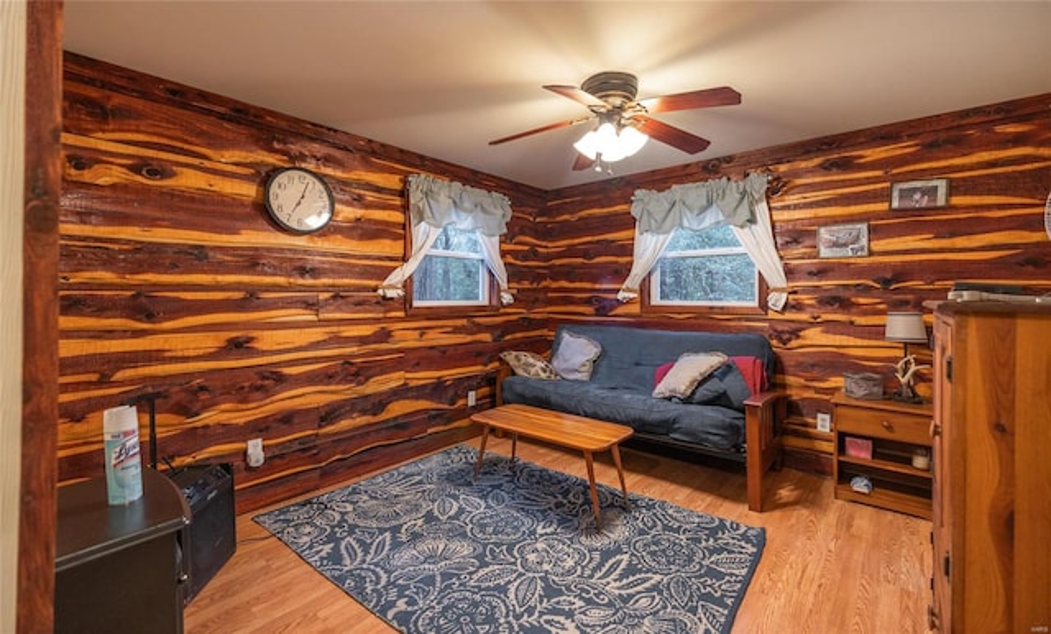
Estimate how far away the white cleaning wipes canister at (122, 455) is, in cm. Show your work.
Edges: (120, 406), (125, 505)
Physical span ≈ 28.7 cm
Span in pixels = √((125 − 120)² + (505 − 406)²) = 99 px
Focal length ≈ 460 px
Distance from the camera = focal length × physical span ÷ span in pixels = 460 × 28.7 ÷ 99 = 133.4 cm
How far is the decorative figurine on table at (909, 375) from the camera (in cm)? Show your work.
Edges: (911, 354), (911, 401)
Physical span ≈ 27.6 cm
Span in pixels = 401 − 354 = 47 px
Distance from the camera = focal length × physical span ÷ span in pixels = 460 × 27.6 ÷ 47 = 270.1 cm
